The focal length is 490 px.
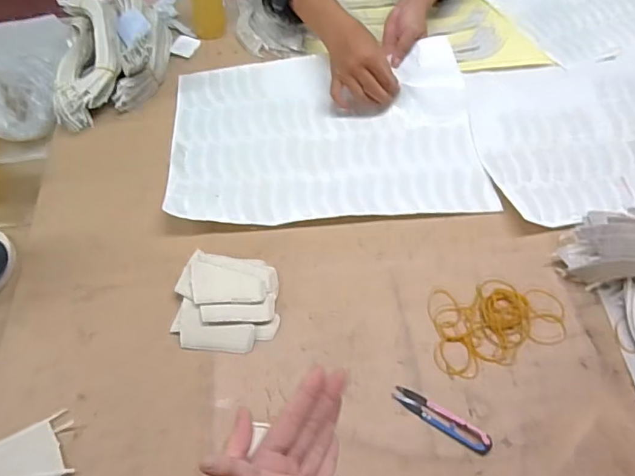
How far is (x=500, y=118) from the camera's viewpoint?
0.720 m

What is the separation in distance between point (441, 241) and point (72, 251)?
1.510 feet

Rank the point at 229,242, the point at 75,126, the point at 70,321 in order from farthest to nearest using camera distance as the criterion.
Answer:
1. the point at 75,126
2. the point at 229,242
3. the point at 70,321

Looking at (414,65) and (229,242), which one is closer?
(229,242)

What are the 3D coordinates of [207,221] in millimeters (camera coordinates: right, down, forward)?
(-138, -22, 600)

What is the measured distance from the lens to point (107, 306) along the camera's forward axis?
55.6cm

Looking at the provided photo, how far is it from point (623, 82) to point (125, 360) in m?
0.829

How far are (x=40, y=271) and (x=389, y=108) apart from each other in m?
0.525

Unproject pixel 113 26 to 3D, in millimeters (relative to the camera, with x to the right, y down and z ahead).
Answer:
(-330, -341, 756)

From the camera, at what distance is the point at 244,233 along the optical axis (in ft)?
2.014

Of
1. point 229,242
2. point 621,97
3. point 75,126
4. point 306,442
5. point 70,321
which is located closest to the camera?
point 306,442

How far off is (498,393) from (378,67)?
44.2cm

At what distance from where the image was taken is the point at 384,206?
0.637m

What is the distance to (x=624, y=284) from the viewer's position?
0.569 m

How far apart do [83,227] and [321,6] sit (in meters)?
0.454

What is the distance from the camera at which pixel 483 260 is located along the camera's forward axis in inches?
23.84

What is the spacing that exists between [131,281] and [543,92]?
2.168 feet

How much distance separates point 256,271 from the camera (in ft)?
1.884

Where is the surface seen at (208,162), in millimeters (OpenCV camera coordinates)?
(-154, -106, 671)

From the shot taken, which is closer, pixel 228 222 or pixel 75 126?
pixel 228 222

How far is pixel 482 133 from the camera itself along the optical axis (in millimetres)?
703

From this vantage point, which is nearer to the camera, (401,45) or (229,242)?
(229,242)

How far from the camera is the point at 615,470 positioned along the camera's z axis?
48.1 centimetres
